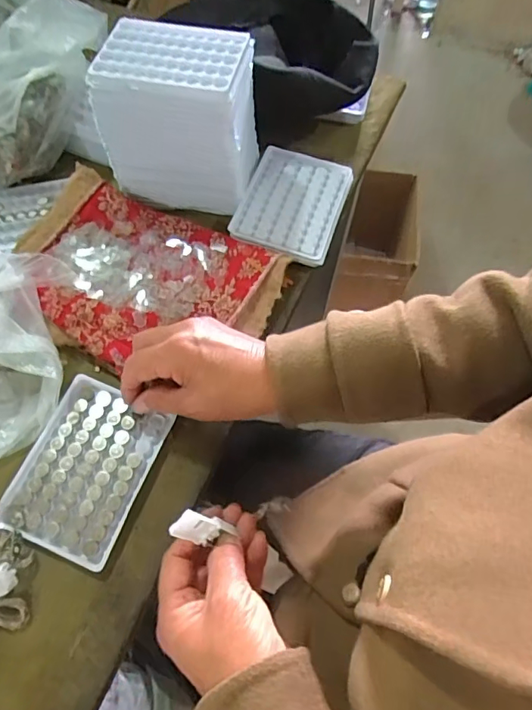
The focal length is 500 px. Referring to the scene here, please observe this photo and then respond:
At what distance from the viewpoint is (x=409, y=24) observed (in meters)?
1.930

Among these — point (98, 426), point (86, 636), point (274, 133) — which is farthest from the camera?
point (274, 133)

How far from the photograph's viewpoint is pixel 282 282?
467 millimetres

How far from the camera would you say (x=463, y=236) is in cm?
155.1

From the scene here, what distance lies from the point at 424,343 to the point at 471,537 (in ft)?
0.444

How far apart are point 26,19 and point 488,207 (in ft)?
4.549

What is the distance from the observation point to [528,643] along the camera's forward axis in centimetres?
18.3

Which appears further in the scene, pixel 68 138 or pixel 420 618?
pixel 68 138

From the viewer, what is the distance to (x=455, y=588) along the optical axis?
215 millimetres

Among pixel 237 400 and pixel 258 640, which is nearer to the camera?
pixel 258 640

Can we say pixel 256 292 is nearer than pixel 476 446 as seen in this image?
No

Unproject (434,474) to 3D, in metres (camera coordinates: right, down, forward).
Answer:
(0.091, 0.065, 0.277)

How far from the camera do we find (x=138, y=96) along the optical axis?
39.8 cm

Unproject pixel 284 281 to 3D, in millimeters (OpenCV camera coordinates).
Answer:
(16, -70, 467)

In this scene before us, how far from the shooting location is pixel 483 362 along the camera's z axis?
0.327m

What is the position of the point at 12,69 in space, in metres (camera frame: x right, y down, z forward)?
(-0.235, -0.265, 0.444)

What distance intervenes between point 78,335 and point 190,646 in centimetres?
25.5

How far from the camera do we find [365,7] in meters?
2.044

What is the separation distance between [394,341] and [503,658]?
0.184m

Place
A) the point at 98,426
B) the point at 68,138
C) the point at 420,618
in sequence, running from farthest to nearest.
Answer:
the point at 68,138 > the point at 98,426 > the point at 420,618

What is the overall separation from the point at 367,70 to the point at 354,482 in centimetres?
42.2

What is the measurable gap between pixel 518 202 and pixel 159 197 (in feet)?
4.482

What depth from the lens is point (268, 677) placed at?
253 millimetres
